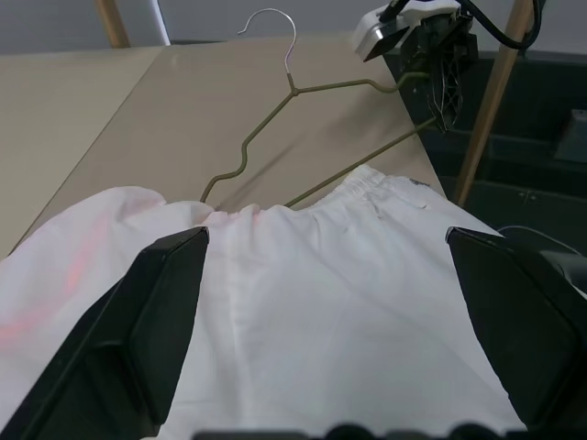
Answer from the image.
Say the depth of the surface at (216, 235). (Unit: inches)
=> about 10.6 in
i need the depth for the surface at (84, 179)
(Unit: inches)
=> about 14.7 in
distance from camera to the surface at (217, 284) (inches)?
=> about 9.5 in
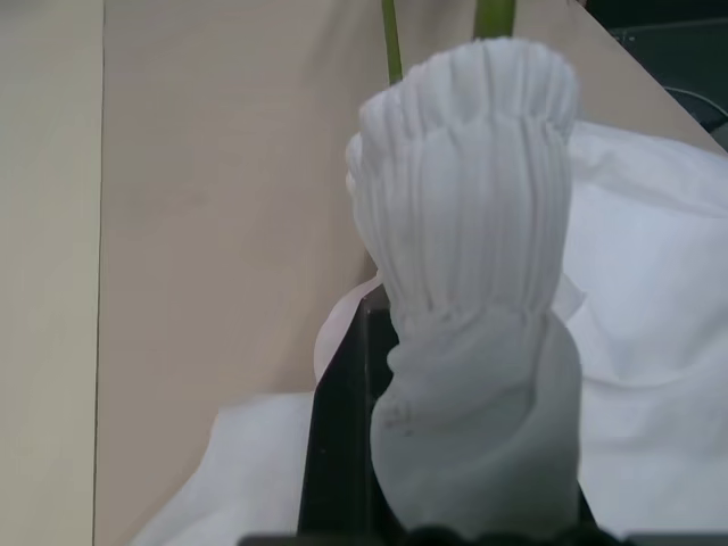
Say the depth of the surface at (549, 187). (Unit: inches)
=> about 3.0 in
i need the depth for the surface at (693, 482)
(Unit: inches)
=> about 6.7 in
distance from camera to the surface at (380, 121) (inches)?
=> about 3.2 in
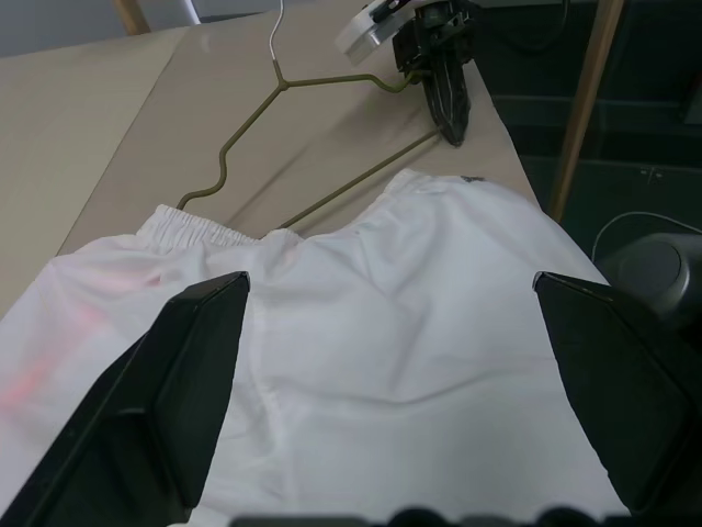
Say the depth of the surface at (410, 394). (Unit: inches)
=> about 8.5 in
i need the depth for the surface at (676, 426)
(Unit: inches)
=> about 2.4 in
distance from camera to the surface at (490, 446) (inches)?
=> about 7.6 in
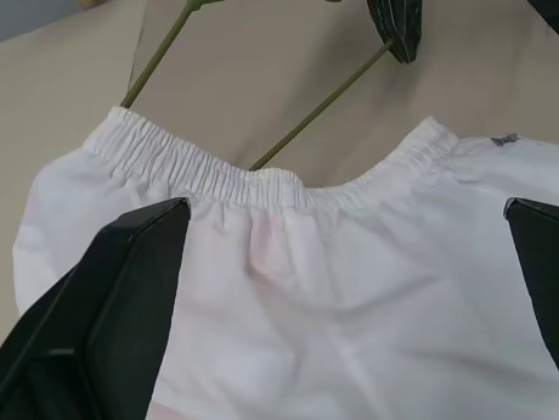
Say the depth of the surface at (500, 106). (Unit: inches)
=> about 12.4 in
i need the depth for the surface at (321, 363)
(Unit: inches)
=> about 9.0 in
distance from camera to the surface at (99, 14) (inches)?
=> about 26.0 in
